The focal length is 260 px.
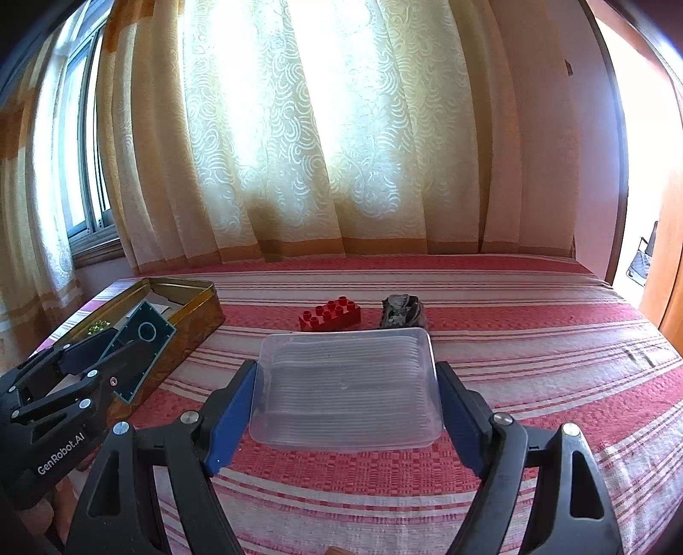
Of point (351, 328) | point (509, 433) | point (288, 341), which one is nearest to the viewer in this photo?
point (509, 433)

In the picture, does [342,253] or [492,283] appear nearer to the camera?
[492,283]

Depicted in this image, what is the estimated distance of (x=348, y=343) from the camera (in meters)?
0.119

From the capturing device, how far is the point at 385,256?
475mm

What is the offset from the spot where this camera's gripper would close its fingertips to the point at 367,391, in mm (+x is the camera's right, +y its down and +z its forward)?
(8, 4, -25)

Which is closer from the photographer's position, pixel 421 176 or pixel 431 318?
pixel 431 318

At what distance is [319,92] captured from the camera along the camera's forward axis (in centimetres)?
34.0

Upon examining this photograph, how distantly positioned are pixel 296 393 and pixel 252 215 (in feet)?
1.459

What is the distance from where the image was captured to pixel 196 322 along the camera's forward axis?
0.271 m

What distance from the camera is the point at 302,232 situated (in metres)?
0.463

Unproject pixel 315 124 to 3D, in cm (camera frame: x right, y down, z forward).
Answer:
(-4.9, -27.8, 36.2)

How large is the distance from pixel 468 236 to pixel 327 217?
262mm

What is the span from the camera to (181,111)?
33.5 centimetres

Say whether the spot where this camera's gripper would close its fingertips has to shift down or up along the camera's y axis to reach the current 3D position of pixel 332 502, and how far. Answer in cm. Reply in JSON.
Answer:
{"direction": "down", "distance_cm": 9.2}

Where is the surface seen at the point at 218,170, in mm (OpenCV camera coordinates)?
(-227, -222, 393)

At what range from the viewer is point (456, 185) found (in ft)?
1.309

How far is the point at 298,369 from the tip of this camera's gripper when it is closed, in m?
0.027

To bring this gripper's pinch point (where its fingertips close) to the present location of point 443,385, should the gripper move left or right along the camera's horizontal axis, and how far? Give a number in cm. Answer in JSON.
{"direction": "right", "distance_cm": 3.9}

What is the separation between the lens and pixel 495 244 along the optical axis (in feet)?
1.442

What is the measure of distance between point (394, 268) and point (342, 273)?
0.086m

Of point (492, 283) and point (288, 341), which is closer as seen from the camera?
point (288, 341)

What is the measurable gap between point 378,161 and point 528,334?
13.18 inches

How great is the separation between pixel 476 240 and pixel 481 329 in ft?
0.816

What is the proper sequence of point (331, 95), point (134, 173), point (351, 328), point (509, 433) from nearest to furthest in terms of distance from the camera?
1. point (509, 433)
2. point (351, 328)
3. point (331, 95)
4. point (134, 173)

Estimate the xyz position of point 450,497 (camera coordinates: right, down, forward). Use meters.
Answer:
(0.066, 0.126, 0.116)

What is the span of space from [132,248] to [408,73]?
29.21 inches

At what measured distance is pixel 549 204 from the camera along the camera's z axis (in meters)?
0.377
